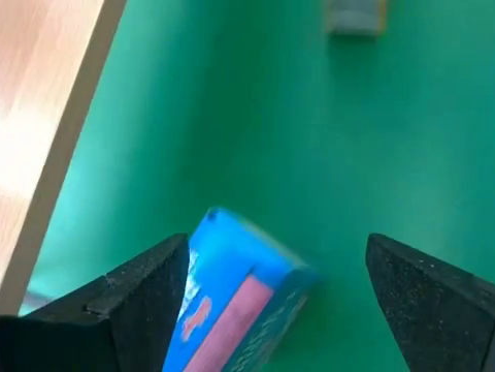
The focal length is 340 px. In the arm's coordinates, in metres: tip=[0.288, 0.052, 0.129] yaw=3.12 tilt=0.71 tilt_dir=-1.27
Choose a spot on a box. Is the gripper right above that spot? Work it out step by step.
Box: at (251, 280)
Spot straight below the gripper: (285, 252)
Error right in the image ≈ -0.011 m
Error up in the image ≈ -0.010 m
Image right, in the arm's axes = (cos(yaw), sin(yaw)) = (cos(3.12), sin(3.12)) = (-1.000, 0.022)
Image up, in the arm's axes = (-sin(yaw), cos(yaw)) = (-0.022, -1.000)
Move = error right · image right + error up · image up = -0.011 · (-1.000, 0.022) + (-0.010) · (-0.022, -1.000) = (0.011, 0.010) m
New position = tip + move = (0.288, 0.052) + (0.011, 0.010) = (0.299, 0.062) m
Length of the move = √(0.011² + 0.010²) = 0.015 m
Lined up (within 0.02 m)? 0.015 < 0.02, so yes
